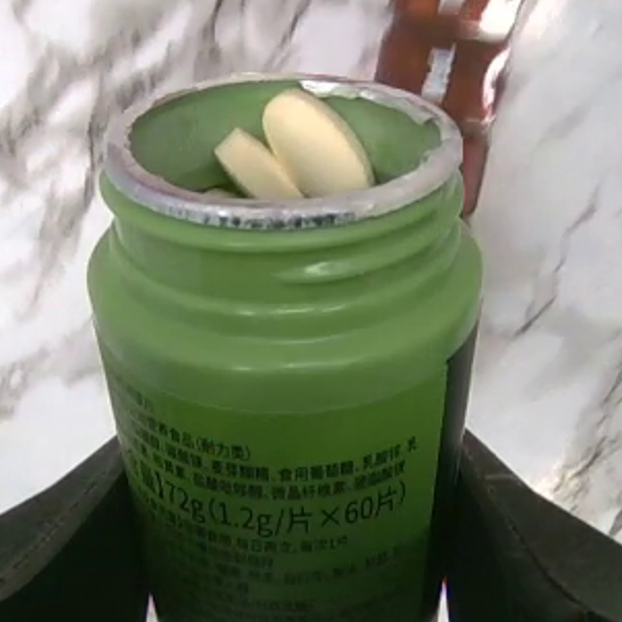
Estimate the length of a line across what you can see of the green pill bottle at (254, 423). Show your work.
Actual size ≈ 4.5 cm
Edges: (114, 416), (461, 435)
Apparent size = √((461 - 114)² + (435 - 416)²) = 348 px
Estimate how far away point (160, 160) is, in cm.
10.2
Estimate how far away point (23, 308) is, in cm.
29.6
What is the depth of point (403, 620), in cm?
11.8
